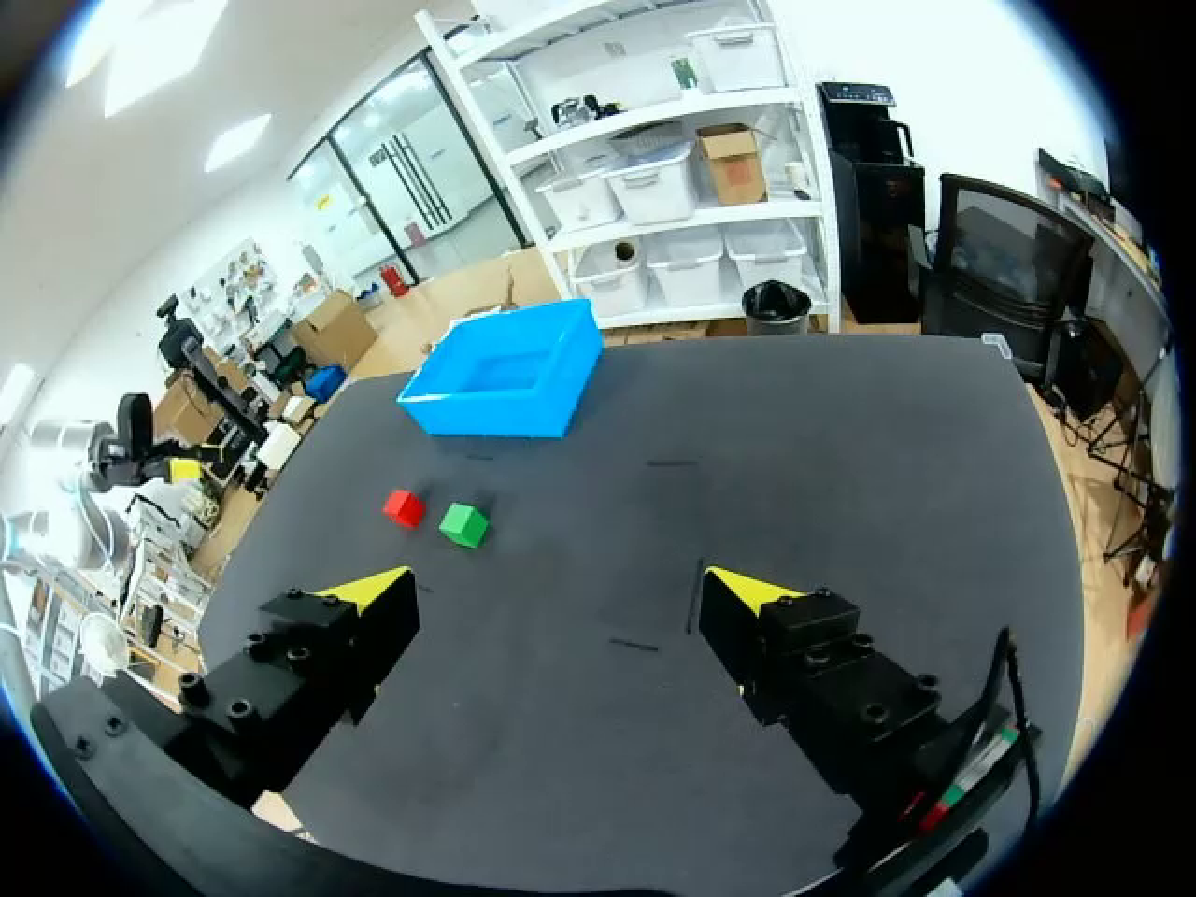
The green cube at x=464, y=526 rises 2.6 cm from the table.
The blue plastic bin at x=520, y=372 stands 7.2 cm high.
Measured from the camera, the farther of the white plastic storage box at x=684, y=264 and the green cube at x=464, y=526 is the white plastic storage box.
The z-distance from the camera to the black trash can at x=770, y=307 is 125.1 cm.
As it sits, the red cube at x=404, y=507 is 2.7 cm tall.
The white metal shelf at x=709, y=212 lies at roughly 113.1 cm from the camera.
